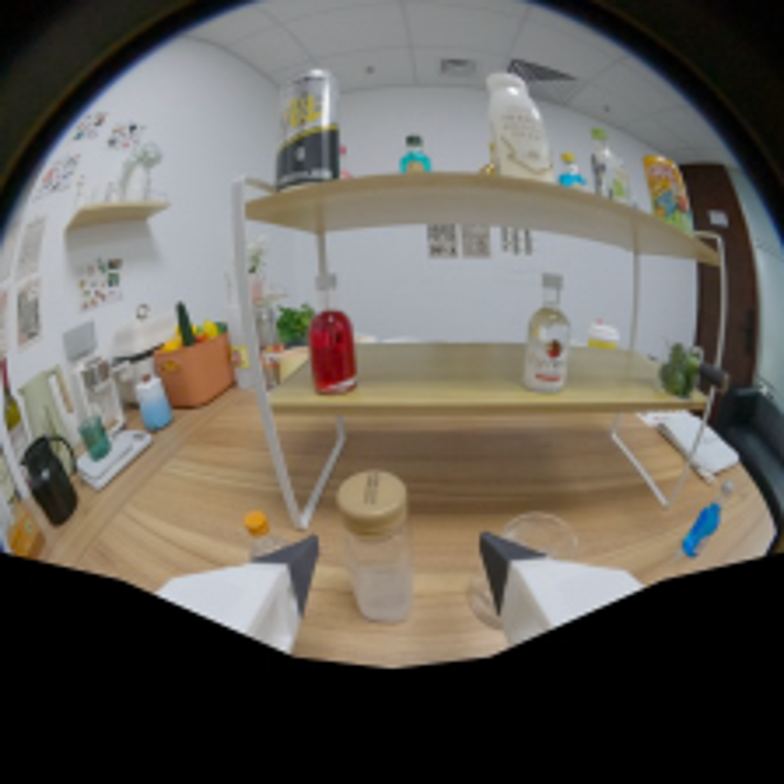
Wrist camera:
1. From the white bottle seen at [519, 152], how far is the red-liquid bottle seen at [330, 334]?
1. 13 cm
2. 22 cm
2.
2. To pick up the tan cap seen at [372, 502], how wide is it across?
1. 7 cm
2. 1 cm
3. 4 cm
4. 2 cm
3.
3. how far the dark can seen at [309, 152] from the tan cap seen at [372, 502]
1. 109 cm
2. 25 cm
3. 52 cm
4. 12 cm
2.
